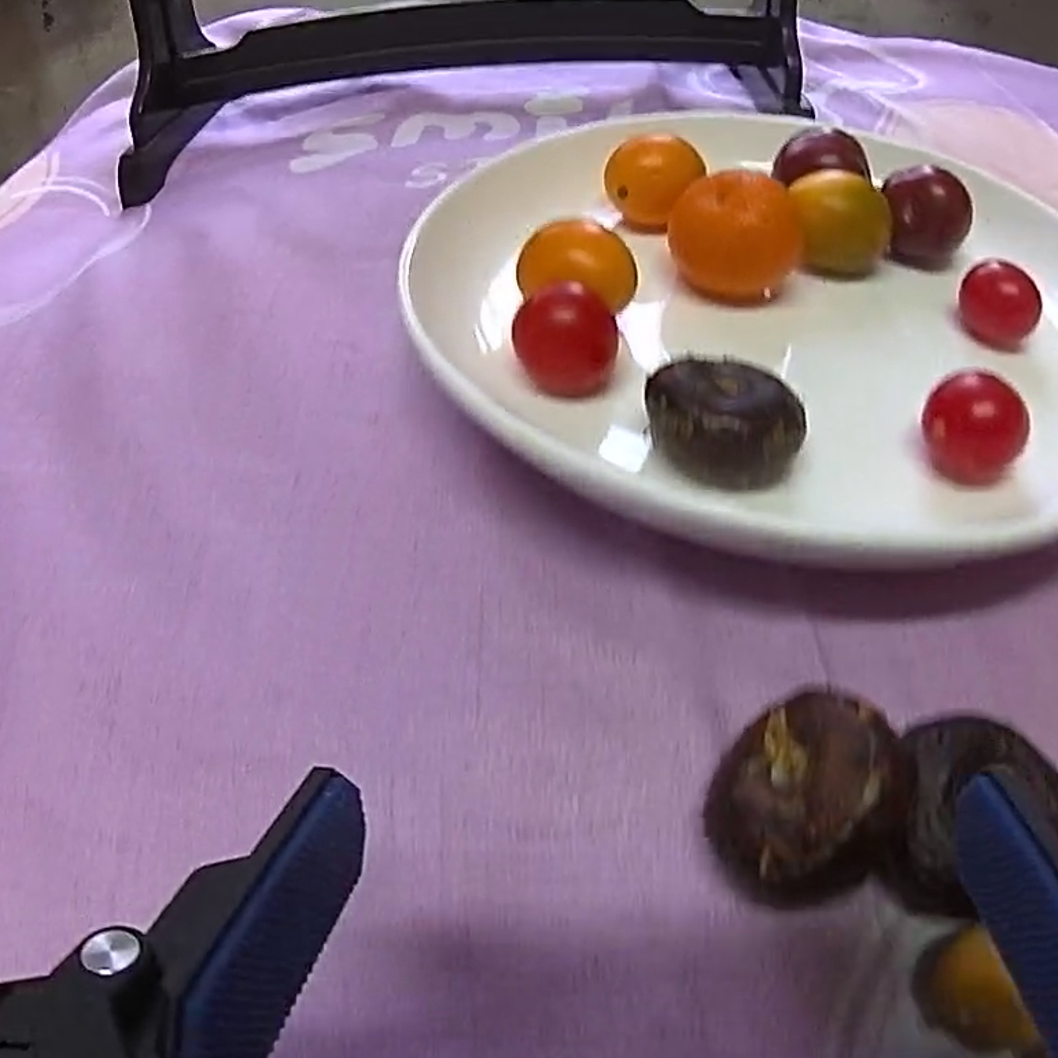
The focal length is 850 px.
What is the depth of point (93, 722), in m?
0.17
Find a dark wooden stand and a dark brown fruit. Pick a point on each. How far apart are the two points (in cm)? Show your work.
Dark wooden stand: pixel (465, 24), depth ≈ 37.7 cm
Dark brown fruit: pixel (721, 421), depth ≈ 20.3 cm
Gap across the image ≈ 27.8 cm
Depth gap = 37.7 − 20.3 = 17.4 cm
Straight-line distance = √(gap across the image² + depth gap²) = √(27.8² + 17.4²) = 32.8 cm
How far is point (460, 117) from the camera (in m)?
0.38
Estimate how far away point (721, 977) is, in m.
0.15
